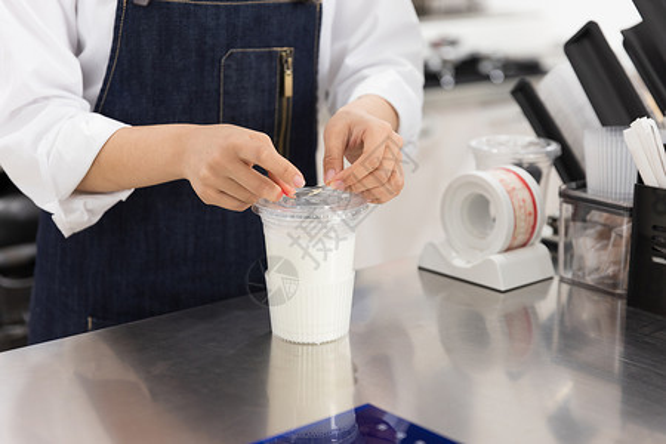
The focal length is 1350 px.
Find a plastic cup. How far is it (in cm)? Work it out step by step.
Location: (311, 262)
Opposite edges: (307, 342), (314, 187)
Size in pixels = sqrt((314 - 307)^2 + (342 - 187)^2) = 155 px
Actual size ≈ 13.1 cm
Distance = focal length * actual size / size in pixels = 1350 * 13.1 / 155 = 114.1 cm
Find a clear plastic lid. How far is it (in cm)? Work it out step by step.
Location: (314, 204)
Opposite edges: (252, 207), (367, 203)
Size in pixels = sqrt((367 - 252)^2 + (207 - 203)^2) = 115 px
Actual size ≈ 9.6 cm
Distance = focal length * actual size / size in pixels = 1350 * 9.6 / 115 = 112.7 cm
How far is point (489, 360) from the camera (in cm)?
112.3
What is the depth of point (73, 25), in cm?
125.0
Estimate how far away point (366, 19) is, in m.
1.422
